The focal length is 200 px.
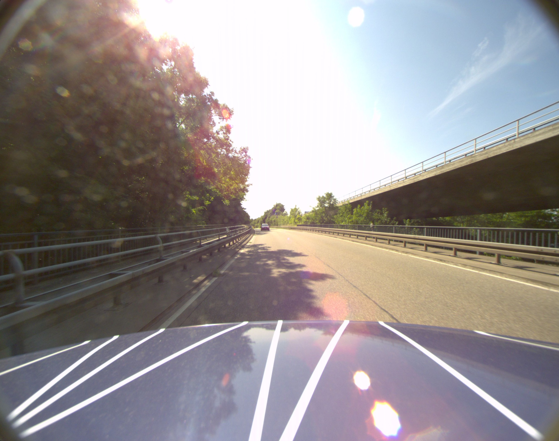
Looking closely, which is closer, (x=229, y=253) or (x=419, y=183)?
(x=229, y=253)

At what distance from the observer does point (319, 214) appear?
32.4 metres

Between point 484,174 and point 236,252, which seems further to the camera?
point 484,174

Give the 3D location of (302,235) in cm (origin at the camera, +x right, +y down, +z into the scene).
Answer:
(262, 155, 2401)

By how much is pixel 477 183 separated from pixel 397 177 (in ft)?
21.7

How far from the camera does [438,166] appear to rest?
18.1 m

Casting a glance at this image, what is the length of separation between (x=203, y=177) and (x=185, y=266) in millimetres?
9926

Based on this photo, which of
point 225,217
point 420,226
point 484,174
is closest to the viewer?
point 484,174

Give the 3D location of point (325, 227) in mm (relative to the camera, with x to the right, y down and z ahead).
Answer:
(5905, 619, 25923)

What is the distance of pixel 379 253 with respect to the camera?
9.55 m

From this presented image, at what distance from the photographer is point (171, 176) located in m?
13.1

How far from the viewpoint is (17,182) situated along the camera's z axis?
525cm

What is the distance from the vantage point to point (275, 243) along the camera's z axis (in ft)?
48.8

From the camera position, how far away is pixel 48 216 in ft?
22.6

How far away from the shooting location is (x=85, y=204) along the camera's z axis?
6610 millimetres

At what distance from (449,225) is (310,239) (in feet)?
213

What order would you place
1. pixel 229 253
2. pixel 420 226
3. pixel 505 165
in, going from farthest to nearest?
pixel 420 226, pixel 505 165, pixel 229 253

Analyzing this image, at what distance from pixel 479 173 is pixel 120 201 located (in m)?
24.1

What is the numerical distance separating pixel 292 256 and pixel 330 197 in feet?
84.3

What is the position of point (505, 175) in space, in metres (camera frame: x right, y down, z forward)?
(17.62, -3.68, 15.39)

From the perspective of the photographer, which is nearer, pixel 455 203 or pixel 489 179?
pixel 489 179

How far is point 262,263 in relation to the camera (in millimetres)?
8131

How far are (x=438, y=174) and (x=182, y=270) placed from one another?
20.6m
